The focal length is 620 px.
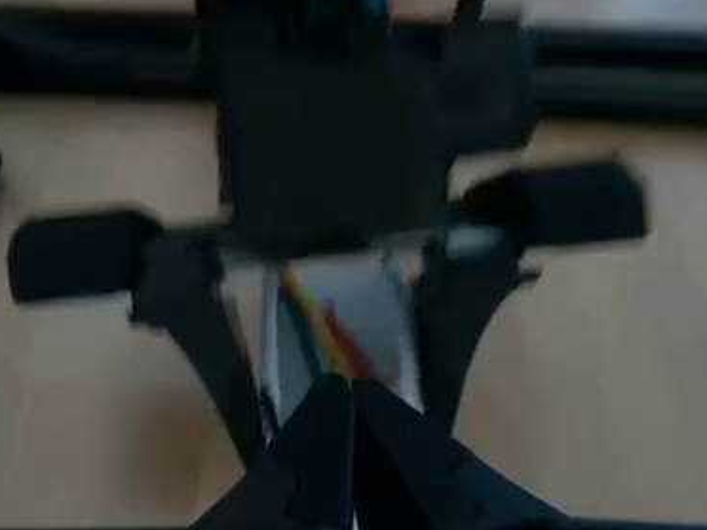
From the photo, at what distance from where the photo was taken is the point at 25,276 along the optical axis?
178mm

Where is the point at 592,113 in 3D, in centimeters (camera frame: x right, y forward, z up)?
(13.8, 38.6, 8.8)

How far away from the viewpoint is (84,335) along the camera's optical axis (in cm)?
26.7

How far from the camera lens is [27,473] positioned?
0.225 metres

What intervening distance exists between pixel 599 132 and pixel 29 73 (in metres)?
0.341

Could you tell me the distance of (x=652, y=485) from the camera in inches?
9.66

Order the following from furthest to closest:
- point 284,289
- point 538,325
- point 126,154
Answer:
1. point 126,154
2. point 538,325
3. point 284,289

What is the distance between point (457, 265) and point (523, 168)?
37mm

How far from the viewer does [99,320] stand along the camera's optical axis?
0.272 metres

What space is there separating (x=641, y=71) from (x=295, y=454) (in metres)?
0.397

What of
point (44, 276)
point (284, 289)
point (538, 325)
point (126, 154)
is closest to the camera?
point (44, 276)

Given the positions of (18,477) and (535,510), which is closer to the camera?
(535,510)

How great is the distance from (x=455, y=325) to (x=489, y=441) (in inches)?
2.79

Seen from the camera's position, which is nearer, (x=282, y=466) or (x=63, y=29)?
(x=282, y=466)

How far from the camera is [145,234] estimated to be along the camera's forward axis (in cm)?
19.1

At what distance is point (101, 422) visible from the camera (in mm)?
241

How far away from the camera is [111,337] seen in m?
0.267

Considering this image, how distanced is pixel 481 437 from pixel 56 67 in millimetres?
314

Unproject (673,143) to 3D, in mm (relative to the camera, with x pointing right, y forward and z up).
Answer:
(182, 382, 69)

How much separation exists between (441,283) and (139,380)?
0.136 metres

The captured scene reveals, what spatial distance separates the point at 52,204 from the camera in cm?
31.9

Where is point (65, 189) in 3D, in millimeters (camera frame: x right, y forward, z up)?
(-158, 327, 42)

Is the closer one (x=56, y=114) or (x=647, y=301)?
(x=647, y=301)
